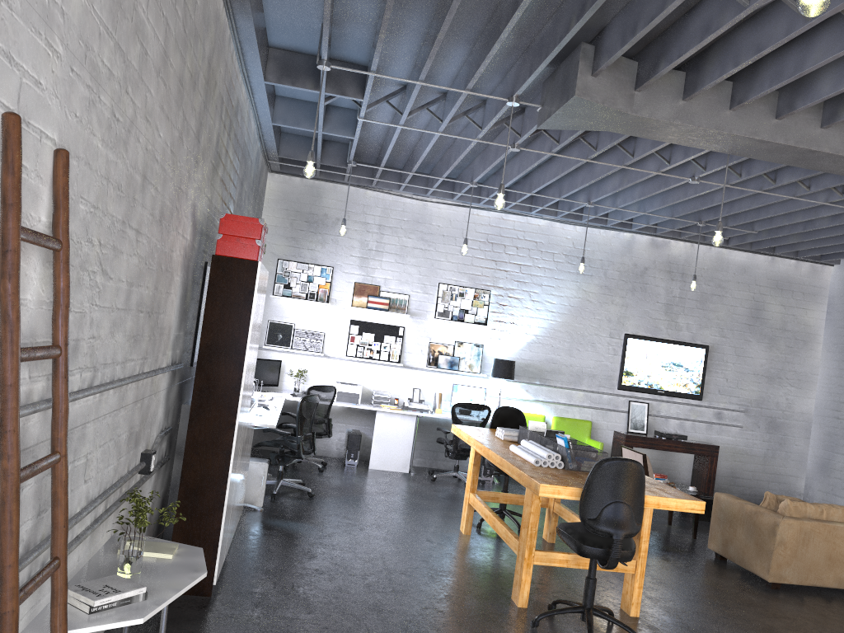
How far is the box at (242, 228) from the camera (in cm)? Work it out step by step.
Edges: (219, 223), (267, 230)
True size ≈ 30.1 cm
Apparent size = sqrt((267 - 219)^2 + (230 - 223)^2) = 49 px
Focal length ≈ 730 px
Distance = focal length * true size / apparent size = 730 * 30.1 / 49 = 448.4 cm
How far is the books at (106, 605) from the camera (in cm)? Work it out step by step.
Edges: (67, 603), (144, 599)
True size ≈ 30.2 cm
Apparent size = sqrt((144 - 67)^2 + (603 - 599)^2) = 77 px
Distance = focal length * true size / apparent size = 730 * 30.2 / 77 = 286.3 cm
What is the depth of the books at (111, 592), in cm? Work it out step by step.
Edges: (68, 597), (140, 583)
True size ≈ 28.2 cm
Apparent size = sqrt((140 - 68)^2 + (597 - 583)^2) = 73 px
Distance = focal length * true size / apparent size = 730 * 28.2 / 73 = 282.0 cm
